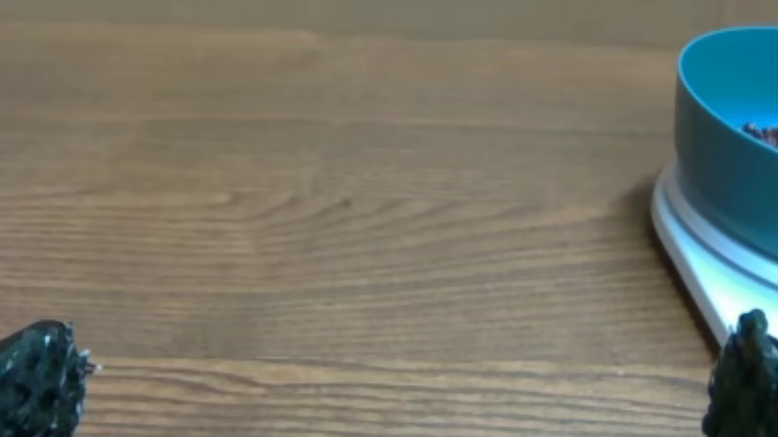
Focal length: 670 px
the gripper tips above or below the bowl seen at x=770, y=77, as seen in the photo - below
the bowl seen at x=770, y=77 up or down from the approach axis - down
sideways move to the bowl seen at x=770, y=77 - right by 21.5 cm
